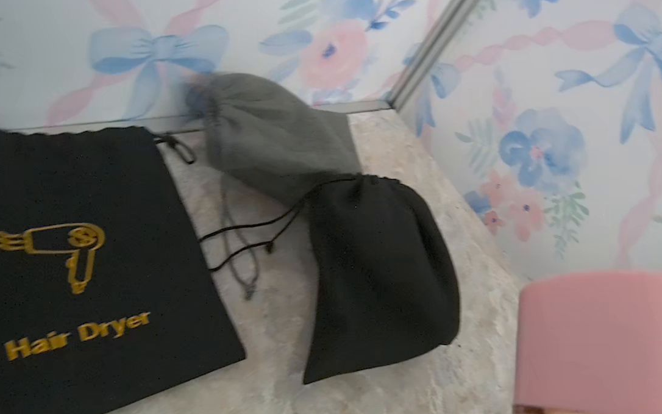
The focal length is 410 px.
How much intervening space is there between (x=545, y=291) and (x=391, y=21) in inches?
24.78

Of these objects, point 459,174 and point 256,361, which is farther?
point 459,174

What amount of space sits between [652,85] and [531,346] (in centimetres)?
65.5

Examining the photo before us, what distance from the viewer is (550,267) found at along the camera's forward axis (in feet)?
2.405

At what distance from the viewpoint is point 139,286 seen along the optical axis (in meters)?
0.374

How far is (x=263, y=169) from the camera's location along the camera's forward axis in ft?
1.505

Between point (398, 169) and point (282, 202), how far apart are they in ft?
0.863

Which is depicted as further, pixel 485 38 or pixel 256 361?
pixel 485 38

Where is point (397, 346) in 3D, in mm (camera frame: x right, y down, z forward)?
(66, 127, 386)

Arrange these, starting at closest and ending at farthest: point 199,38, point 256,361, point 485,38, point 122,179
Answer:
point 256,361 → point 122,179 → point 199,38 → point 485,38

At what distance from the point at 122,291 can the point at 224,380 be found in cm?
11.0

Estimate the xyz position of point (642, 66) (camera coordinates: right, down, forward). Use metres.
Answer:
(0.473, -0.200, 0.569)

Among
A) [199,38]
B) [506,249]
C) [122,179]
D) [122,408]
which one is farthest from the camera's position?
[506,249]

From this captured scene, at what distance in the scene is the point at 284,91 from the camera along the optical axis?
1.614ft

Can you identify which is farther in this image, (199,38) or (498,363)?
(498,363)

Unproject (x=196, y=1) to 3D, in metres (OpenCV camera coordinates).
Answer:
(-0.132, -0.195, 0.449)

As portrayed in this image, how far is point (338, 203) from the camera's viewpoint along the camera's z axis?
0.410 m

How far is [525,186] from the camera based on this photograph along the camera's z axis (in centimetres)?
73.3

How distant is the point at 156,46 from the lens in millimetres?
460

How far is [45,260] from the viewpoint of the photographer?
355 millimetres

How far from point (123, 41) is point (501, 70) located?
0.590 meters

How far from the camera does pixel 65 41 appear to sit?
15.87 inches

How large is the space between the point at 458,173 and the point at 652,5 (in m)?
0.404
